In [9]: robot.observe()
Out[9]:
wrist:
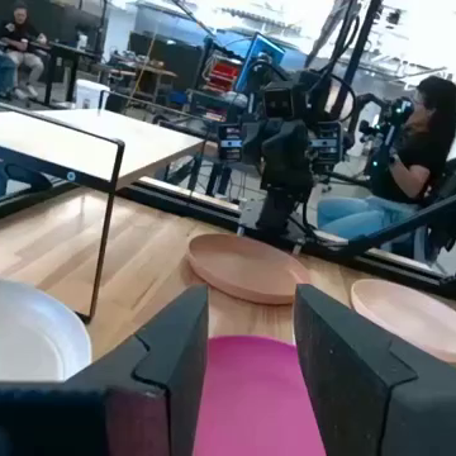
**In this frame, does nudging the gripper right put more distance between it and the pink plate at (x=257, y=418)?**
nope

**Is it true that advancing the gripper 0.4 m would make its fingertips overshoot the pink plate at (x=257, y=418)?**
yep

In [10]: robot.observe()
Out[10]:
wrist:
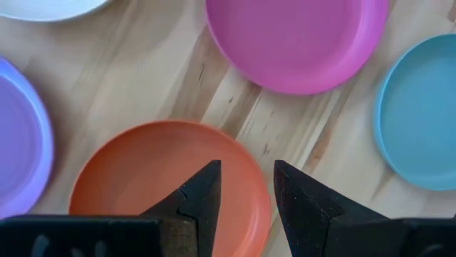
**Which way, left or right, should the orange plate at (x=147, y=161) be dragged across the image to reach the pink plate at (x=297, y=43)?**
right

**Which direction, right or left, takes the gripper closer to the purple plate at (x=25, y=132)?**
left

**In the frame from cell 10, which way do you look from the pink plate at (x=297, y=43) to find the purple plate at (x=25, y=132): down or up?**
down

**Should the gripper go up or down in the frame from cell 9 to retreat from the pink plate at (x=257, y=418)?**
up

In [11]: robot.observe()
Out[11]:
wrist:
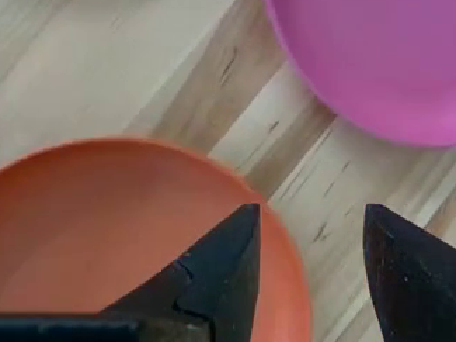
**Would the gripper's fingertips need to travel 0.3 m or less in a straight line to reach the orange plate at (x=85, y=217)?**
yep

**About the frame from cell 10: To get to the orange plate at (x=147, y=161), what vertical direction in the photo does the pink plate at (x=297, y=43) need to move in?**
down

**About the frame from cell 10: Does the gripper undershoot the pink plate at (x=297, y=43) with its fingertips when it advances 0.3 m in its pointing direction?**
nope

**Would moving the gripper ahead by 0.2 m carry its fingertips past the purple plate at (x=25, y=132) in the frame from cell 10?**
yep

